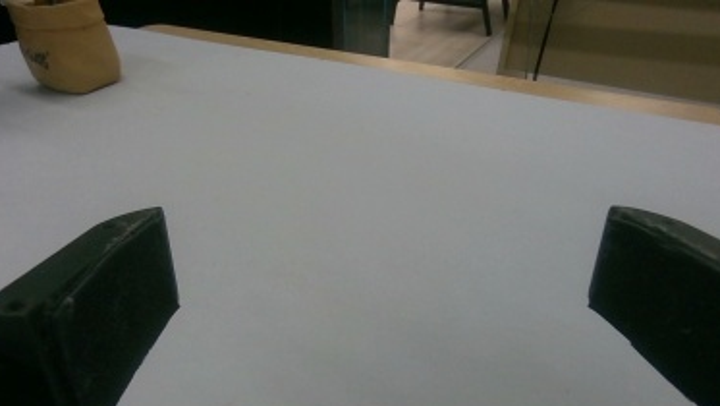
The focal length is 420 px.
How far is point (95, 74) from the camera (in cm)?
39.8
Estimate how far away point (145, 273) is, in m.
0.076
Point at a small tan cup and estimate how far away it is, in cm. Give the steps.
Location: (62, 29)
Opposite edges: (24, 54), (107, 26)
Size in pixels = sqrt((107 - 24)^2 + (54 - 26)^2) = 88 px
Actual size ≈ 7.6 cm
Distance from the camera = focal length * actual size / size in pixels = 420 * 7.6 / 88 = 36.3 cm
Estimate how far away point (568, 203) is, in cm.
25.0
